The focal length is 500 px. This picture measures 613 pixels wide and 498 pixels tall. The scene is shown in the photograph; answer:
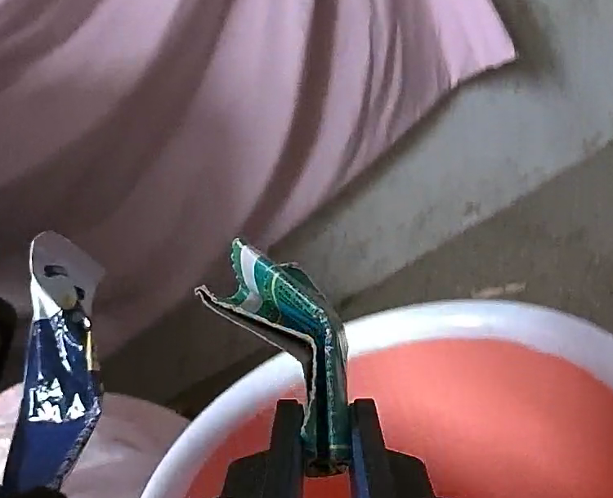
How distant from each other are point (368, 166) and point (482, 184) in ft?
1.166

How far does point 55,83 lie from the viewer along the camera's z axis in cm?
87.6

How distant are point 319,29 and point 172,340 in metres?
0.762

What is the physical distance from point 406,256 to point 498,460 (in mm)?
1018

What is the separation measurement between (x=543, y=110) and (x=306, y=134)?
2.361 feet

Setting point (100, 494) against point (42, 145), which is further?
point (42, 145)

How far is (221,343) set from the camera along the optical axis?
46.43 inches

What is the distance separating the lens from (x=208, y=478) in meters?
0.266

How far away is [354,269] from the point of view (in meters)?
1.238

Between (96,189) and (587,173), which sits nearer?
(96,189)

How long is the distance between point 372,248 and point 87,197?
67.8cm

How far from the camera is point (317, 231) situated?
1179 mm

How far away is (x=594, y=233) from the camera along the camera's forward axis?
3.534ft

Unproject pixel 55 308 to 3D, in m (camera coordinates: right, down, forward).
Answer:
(-0.091, 0.021, 0.166)

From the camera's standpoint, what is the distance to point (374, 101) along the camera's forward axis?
1072 mm

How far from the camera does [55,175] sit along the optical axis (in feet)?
2.974

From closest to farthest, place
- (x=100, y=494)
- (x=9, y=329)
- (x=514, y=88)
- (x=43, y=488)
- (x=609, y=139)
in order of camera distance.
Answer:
(x=43, y=488), (x=100, y=494), (x=9, y=329), (x=514, y=88), (x=609, y=139)

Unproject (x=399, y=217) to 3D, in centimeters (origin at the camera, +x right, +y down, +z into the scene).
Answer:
(23.0, -7.8, 123.4)

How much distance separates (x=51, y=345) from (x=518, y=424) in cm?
25.3

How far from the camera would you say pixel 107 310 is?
101.3 cm

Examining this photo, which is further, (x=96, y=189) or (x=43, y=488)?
(x=96, y=189)

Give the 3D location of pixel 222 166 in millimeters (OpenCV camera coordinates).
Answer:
(-172, -171, 1019)

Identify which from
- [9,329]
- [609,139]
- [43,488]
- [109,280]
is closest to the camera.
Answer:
[43,488]
